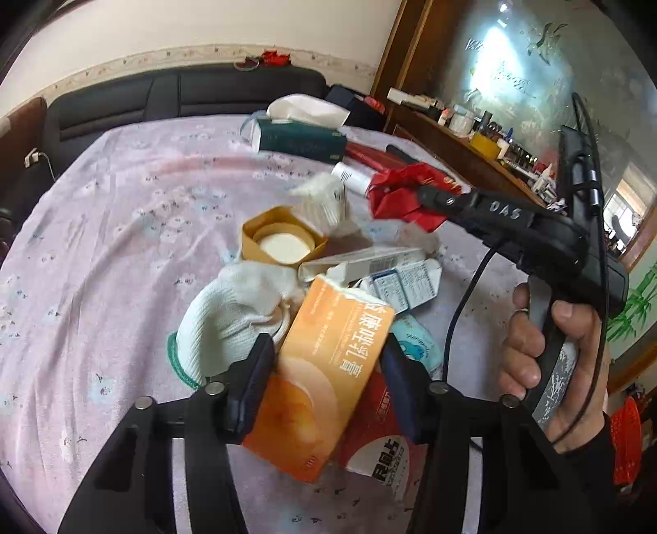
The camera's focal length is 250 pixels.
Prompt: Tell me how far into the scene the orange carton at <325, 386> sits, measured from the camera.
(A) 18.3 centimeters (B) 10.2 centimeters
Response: (B) 10.2 centimeters

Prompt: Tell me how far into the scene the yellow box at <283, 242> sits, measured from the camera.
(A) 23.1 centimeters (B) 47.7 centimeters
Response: (A) 23.1 centimeters

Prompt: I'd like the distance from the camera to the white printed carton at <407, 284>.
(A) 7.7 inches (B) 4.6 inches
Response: (A) 7.7 inches

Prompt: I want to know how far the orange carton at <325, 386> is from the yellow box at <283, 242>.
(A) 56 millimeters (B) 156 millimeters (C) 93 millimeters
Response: (B) 156 millimeters

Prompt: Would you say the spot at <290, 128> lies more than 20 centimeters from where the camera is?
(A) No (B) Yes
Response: (B) Yes

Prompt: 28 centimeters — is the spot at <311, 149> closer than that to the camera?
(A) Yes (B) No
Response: (B) No

